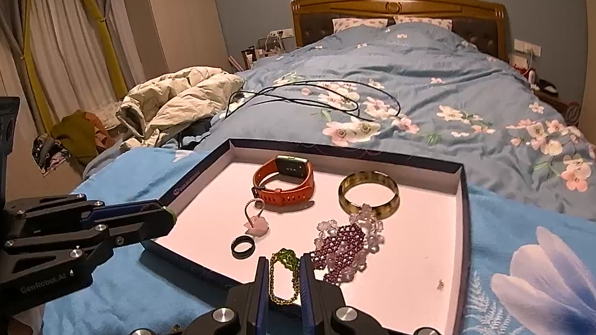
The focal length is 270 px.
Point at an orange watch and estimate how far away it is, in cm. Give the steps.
Location: (286, 165)
Edge pixels: (252, 180), (313, 180)
Size in the image = 313 - 252 = 61 px
Actual size ≈ 6.9 cm
Depth = focal length · actual size / size in the image = 270 · 6.9 / 61 = 30.5 cm
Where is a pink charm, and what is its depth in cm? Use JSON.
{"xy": [257, 226], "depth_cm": 25.2}
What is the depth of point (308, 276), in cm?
9.8
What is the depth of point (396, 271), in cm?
19.2
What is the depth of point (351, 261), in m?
0.198
